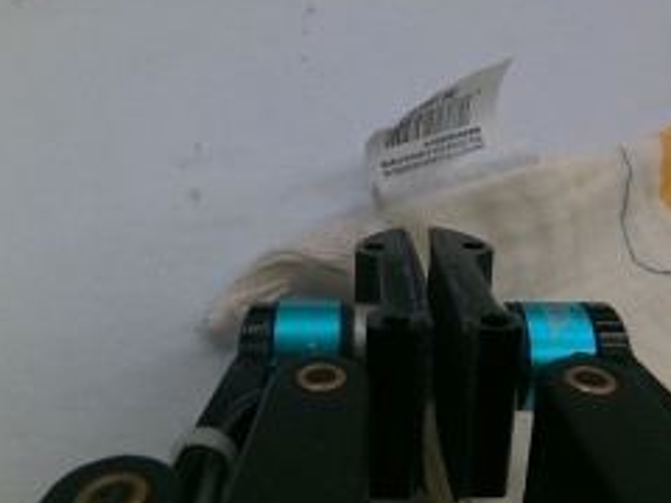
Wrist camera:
[request] what is distance of the tag located at (437,141) to the camera
Report lengths in centimetres. Tell me briefly.
[reply] Around 11.0 centimeters.
[request] how far away is the point at (664,244) from the camera in this shot
Report lengths in centimetres. Answer in a sentence.
[reply] It's about 12.7 centimeters away.
[request] Looking at this photo, what's the depth of the point at (292,166)? Report lengths in centimetres. Answer in a sentence.
[reply] Its depth is about 13.1 centimeters.
